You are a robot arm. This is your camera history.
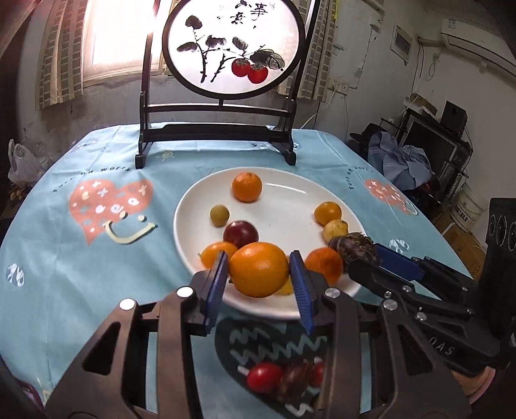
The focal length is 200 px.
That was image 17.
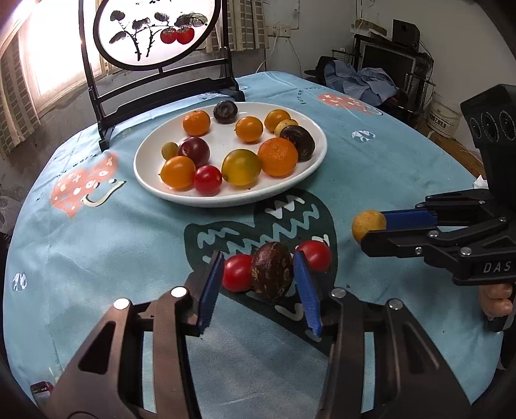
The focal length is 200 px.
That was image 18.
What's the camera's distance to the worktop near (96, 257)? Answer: 15.2cm.
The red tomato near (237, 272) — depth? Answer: 13.1cm.
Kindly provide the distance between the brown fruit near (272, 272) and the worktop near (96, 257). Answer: 18.2cm.
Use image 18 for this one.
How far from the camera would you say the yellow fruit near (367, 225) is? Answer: 11.9cm.
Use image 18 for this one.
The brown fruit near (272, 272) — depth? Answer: 12.1cm.
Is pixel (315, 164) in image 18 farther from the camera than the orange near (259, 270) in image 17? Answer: Yes.
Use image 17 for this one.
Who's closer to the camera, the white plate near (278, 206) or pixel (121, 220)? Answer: Pixel (121, 220).
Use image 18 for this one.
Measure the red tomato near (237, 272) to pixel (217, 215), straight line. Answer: 7.5cm.
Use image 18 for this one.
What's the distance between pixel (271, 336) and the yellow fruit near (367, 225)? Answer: 10.2cm.
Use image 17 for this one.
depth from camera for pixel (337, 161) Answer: 50.0cm.
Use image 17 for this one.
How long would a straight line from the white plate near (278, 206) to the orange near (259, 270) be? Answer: 21.0cm.
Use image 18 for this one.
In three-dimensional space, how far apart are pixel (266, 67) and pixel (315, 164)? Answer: 116.0cm.
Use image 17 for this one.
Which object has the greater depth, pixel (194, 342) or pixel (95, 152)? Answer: Pixel (95, 152).
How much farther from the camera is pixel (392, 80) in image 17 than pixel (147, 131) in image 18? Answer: 70.3cm.
